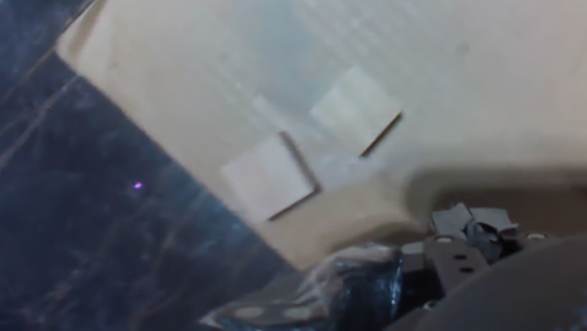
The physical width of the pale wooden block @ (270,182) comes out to 3.2 centimetres.
